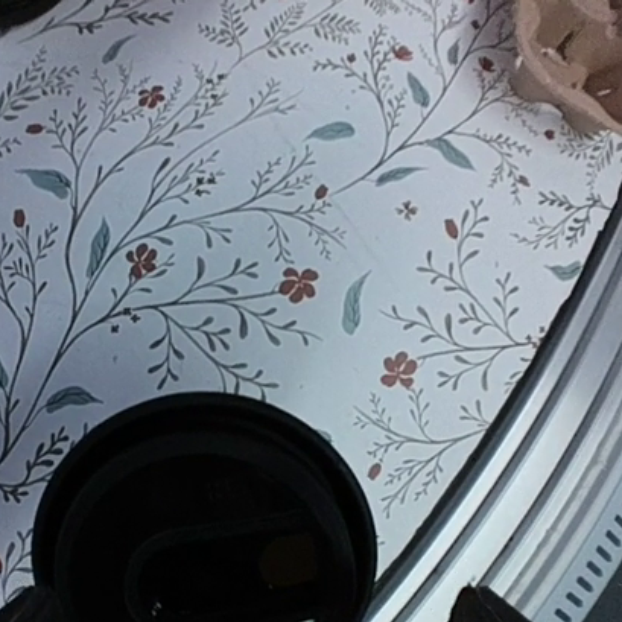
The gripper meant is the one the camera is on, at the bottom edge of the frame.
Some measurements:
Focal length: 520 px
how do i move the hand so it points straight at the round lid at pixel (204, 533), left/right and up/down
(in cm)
Left 1.2 centimeters / up 0.4 centimeters
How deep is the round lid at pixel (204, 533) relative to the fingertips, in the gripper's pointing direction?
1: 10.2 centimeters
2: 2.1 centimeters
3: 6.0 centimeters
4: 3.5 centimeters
2
